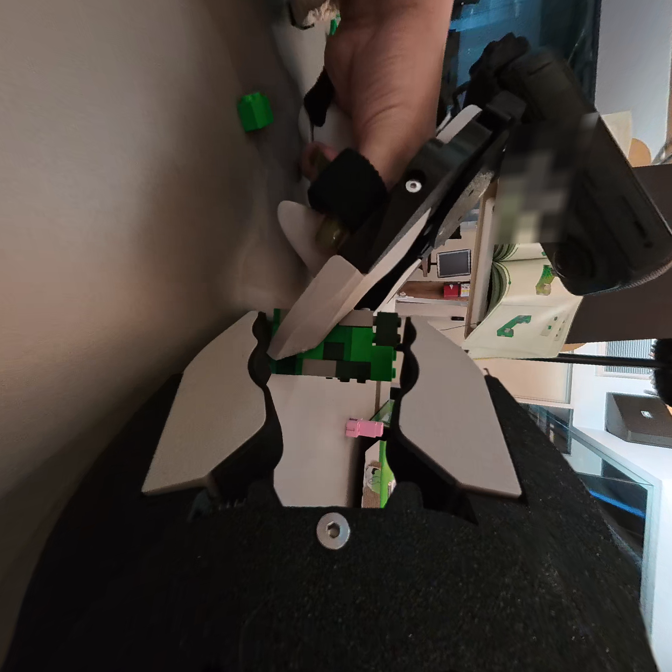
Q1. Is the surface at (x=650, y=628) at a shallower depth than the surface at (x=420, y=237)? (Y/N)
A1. N.

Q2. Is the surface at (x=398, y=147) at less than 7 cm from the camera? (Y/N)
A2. N.

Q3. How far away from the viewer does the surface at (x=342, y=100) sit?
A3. 14.4 cm from the camera.

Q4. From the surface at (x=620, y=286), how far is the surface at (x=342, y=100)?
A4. roughly 15.6 cm

